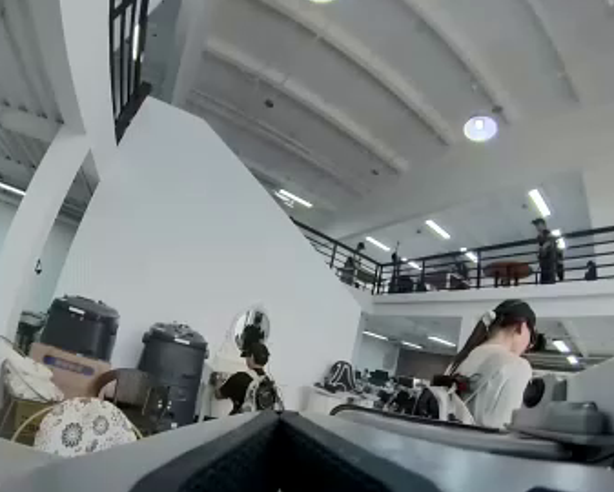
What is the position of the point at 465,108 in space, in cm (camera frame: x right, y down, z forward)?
(317.4, -277.3, 501.4)

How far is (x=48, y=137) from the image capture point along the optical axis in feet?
6.218

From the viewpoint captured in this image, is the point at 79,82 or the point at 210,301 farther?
the point at 210,301

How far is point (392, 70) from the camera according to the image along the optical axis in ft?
15.646

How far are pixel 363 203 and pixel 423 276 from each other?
3.151 meters

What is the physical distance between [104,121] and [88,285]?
5.171 ft

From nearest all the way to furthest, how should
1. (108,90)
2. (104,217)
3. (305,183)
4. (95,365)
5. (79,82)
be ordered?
(79,82)
(95,365)
(108,90)
(104,217)
(305,183)

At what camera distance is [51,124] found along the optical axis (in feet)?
6.243

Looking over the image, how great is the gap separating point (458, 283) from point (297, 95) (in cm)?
500.6

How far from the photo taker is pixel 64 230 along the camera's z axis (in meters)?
3.982

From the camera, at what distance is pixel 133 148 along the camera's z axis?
107.08 inches

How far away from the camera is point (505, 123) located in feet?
16.206

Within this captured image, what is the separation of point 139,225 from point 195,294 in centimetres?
96.6

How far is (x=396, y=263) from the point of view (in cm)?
657.5

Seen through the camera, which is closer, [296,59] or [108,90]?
[108,90]

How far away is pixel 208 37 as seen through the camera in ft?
15.008

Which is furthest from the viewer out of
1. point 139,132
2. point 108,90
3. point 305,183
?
point 305,183

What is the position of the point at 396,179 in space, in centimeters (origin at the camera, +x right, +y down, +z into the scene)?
(239.1, -179.4, 732.1)

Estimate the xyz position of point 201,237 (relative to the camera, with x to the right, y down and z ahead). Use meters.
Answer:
(-1.174, -0.109, 2.937)

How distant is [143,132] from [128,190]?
77.3cm

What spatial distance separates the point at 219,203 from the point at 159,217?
2.387 ft

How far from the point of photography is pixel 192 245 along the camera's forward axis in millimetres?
2862

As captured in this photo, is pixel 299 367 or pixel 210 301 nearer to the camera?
pixel 210 301
